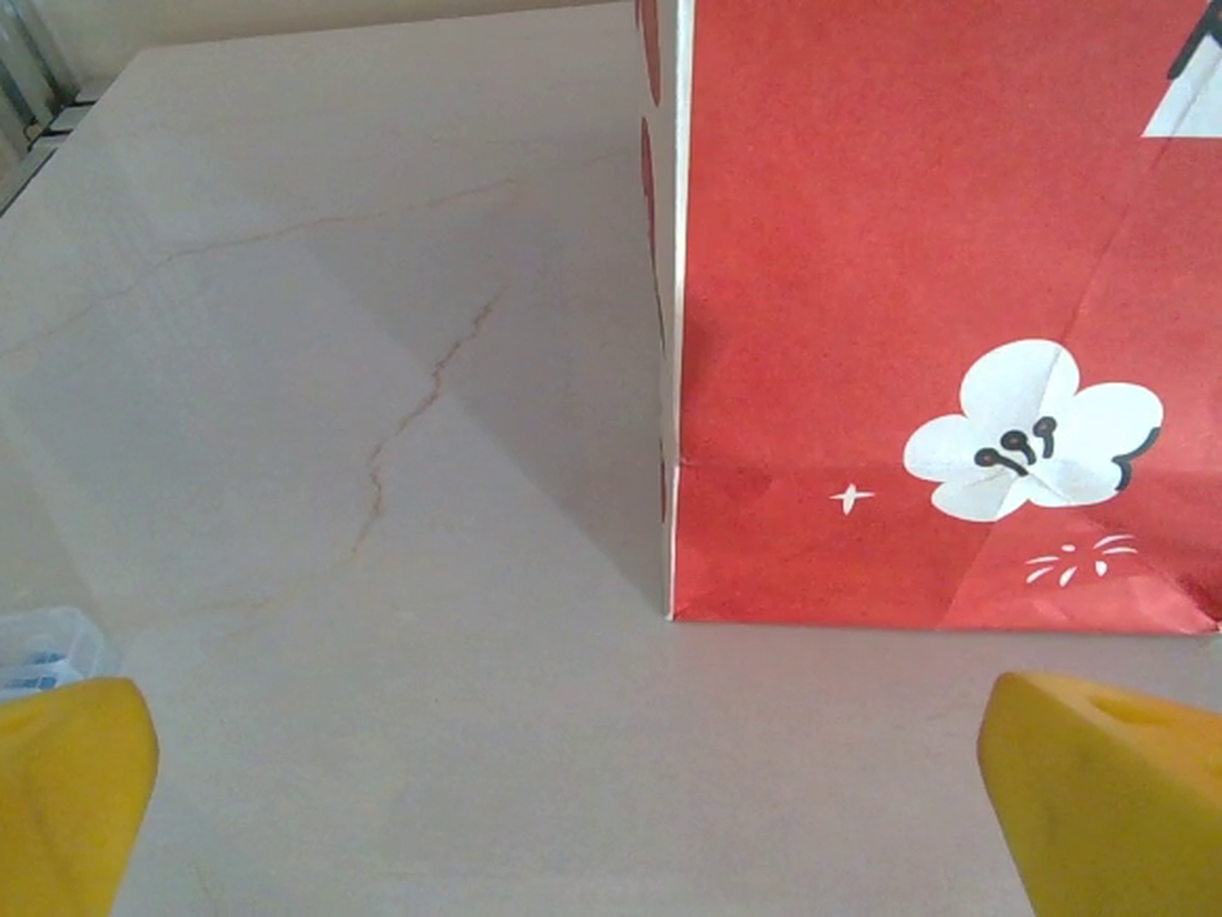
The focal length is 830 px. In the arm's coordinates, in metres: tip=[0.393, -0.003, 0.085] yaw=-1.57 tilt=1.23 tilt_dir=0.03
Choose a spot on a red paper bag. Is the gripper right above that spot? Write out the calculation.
Red paper bag: pixel (934, 127)
Going straight down, the gripper lands at: (599, 895)
Error right in the image ≈ 0.046 m
Error up in the image ≈ 0.046 m
Image right, in the arm's axes = (cos(yaw), sin(yaw)) = (cos(-1.57), sin(-1.57)) = (0.001, -1.000)
Image up, in the arm's axes = (-sin(yaw), cos(yaw)) = (1.000, 0.001)
Move = error right · image right + error up · image up = 0.046 · (0.001, -1.000) + 0.046 · (1.000, 0.001) = (0.046, -0.046) m
New position = tip + move = (0.393, -0.003) + (0.046, -0.046) = (0.439, -0.049) m
Length of the move = √(0.046² + (-0.046)²) = 0.065 m
Lined up (within 0.02 m)? 0.065 ≥ 0.02, so no
